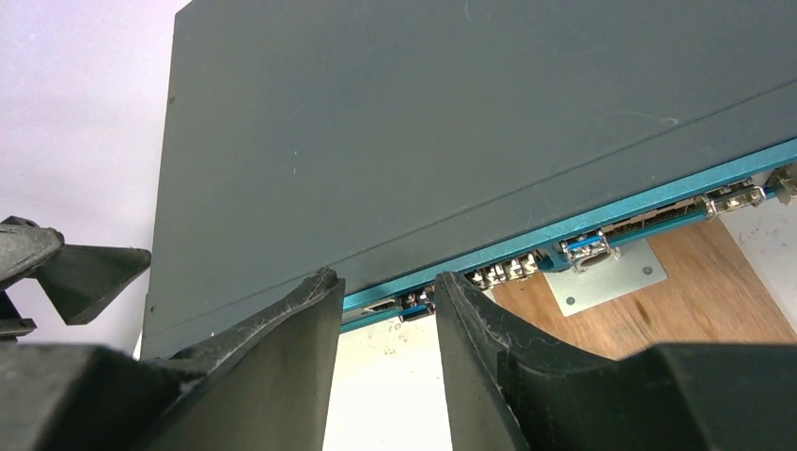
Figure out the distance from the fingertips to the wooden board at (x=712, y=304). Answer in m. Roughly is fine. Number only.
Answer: 0.36
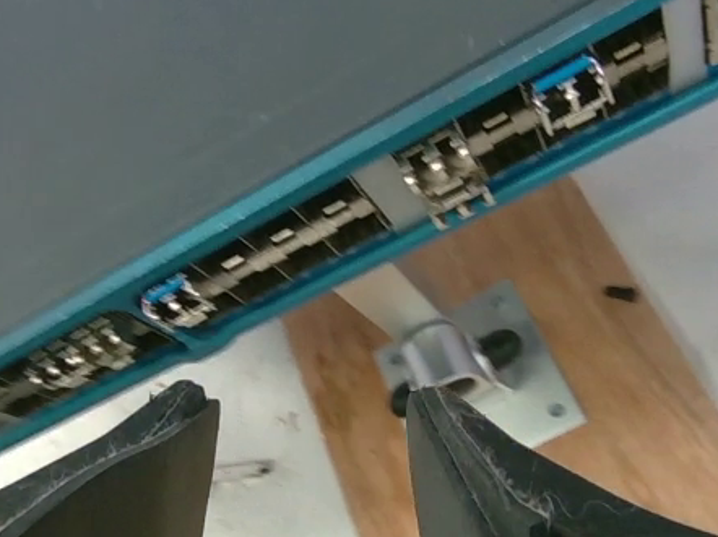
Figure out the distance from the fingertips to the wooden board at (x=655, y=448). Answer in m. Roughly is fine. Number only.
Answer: 0.30
